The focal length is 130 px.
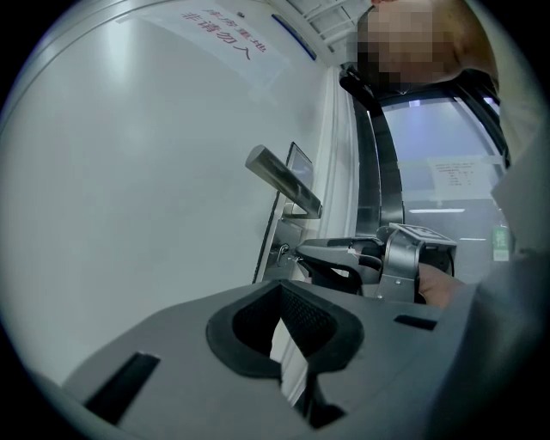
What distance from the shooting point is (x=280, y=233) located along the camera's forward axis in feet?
0.641

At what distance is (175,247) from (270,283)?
0.100 meters

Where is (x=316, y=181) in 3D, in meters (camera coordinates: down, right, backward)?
(-0.082, 0.088, -0.267)

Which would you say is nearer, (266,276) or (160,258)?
(160,258)

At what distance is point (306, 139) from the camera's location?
0.853ft

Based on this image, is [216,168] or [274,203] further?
[274,203]

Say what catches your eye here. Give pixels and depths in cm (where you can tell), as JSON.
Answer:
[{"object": "key", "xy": [290, 254], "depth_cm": 21.0}, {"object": "plate", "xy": [277, 237], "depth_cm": 19.1}, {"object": "paper notice", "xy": [223, 39]}]

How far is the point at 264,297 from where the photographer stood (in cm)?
8.2

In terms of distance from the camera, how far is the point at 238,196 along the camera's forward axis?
0.520 feet

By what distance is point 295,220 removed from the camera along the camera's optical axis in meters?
0.215

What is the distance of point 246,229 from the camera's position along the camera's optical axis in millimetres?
167

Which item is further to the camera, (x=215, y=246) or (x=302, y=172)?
(x=302, y=172)

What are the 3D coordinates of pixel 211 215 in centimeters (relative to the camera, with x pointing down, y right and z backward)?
(-0.5, -7.2, -13.7)

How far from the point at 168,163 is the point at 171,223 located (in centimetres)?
6.0

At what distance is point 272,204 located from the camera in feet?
0.649

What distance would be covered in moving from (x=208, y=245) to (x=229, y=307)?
0.286ft

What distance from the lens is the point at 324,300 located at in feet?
0.238

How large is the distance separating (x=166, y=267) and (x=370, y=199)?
0.648m
